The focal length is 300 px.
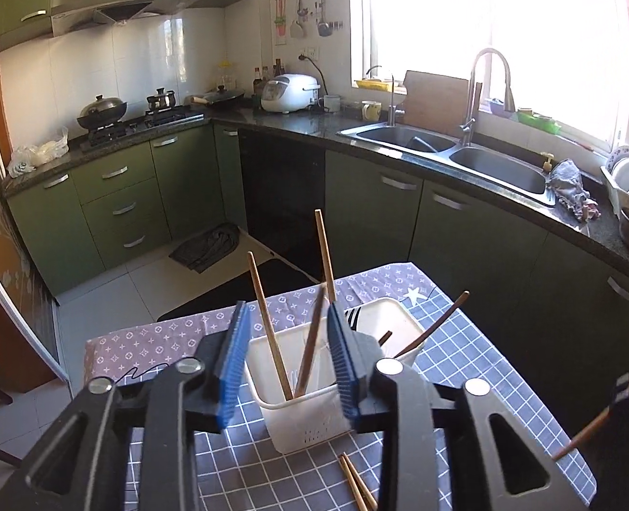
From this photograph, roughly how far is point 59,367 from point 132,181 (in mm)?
1032

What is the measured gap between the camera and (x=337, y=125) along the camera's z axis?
3.900 feet

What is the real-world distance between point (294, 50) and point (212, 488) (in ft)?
6.519

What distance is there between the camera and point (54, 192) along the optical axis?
1.013 metres

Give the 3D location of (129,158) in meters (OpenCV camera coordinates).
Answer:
(-0.954, -0.495, 1.257)

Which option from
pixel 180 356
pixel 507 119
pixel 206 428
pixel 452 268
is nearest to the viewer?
pixel 206 428

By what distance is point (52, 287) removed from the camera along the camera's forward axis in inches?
46.70

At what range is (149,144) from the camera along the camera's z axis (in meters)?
1.308

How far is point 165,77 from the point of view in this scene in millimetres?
1583

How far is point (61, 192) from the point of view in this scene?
1041mm

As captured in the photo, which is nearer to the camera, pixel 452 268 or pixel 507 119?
pixel 452 268

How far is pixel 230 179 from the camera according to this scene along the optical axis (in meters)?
1.653

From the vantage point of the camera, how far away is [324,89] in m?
1.530

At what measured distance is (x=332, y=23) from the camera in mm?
1264

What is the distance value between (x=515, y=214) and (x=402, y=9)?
3.956 ft

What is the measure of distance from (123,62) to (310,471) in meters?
2.191

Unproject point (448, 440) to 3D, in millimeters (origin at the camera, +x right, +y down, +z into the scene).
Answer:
(41, 54, 68)

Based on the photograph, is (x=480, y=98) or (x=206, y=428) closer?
(x=206, y=428)

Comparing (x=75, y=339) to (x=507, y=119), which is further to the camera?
(x=75, y=339)

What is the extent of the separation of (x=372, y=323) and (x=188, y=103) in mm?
2163

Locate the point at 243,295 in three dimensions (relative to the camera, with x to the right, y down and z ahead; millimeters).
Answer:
(-361, 208, 1471)

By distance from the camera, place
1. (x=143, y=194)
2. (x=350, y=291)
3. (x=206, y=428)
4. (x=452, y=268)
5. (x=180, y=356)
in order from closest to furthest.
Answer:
(x=206, y=428) < (x=180, y=356) < (x=350, y=291) < (x=452, y=268) < (x=143, y=194)

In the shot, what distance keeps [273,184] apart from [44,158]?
129.6 centimetres
